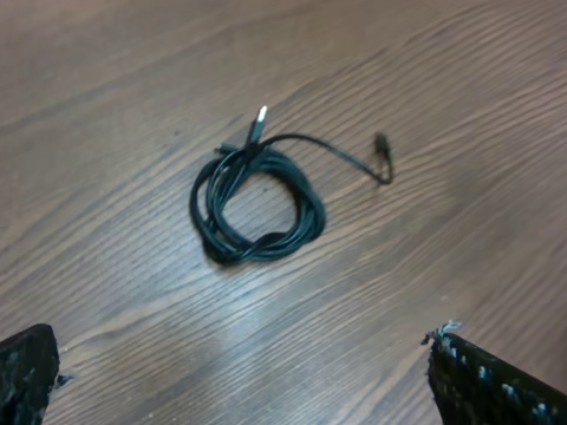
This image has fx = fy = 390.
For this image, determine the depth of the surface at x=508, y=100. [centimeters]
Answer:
47.4 cm
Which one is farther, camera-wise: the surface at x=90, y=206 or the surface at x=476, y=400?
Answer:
The surface at x=90, y=206
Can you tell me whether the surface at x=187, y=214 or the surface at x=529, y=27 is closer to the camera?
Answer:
The surface at x=187, y=214
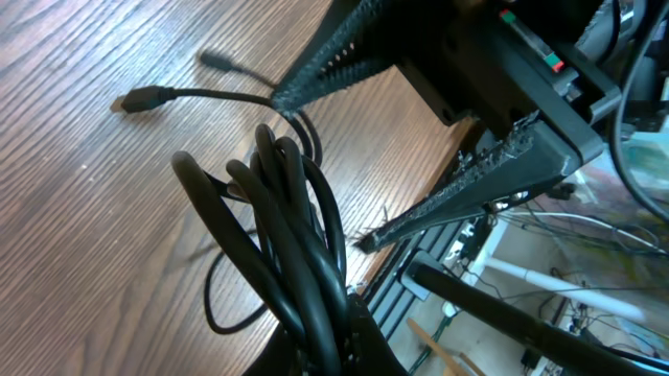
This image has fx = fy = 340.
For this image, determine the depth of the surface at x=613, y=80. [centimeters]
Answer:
11.6 cm
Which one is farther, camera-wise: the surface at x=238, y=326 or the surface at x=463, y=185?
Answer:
The surface at x=238, y=326
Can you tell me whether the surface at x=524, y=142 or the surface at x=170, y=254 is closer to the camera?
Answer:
The surface at x=524, y=142
